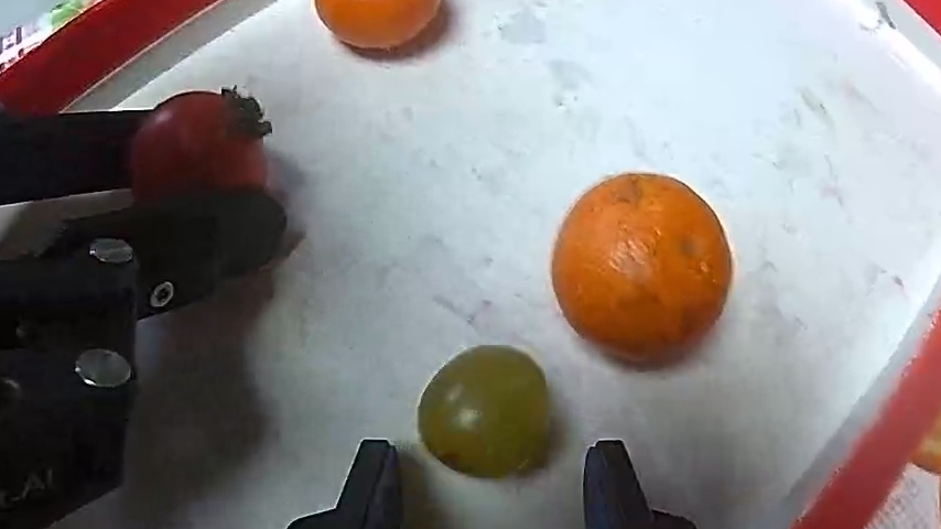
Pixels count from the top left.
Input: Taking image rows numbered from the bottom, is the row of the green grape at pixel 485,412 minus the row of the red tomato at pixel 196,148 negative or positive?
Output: Negative.
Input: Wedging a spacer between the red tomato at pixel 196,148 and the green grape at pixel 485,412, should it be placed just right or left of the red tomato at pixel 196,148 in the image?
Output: Right.
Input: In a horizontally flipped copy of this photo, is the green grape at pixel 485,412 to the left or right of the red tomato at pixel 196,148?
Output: Left.
